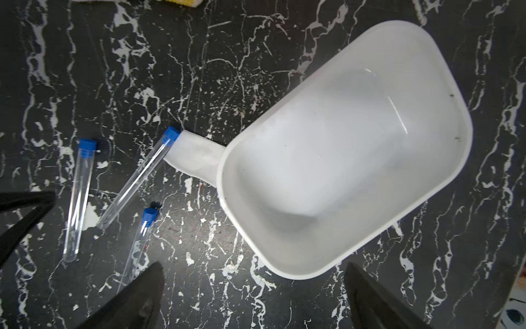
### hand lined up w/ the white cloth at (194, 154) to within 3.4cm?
no

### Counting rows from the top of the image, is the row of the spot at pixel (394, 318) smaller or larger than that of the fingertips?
The row number is larger for the spot at pixel (394, 318).

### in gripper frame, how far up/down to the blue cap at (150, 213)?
It's 7.0cm down.

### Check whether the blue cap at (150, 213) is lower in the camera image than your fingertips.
No.

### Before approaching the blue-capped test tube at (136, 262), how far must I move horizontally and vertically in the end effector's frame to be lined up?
You'd move 17.0cm to the left and 14.1cm down.

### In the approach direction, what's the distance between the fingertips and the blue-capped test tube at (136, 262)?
The blue-capped test tube at (136, 262): 11.2cm.

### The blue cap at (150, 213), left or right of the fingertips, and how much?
Looks like 13.8cm to the left.

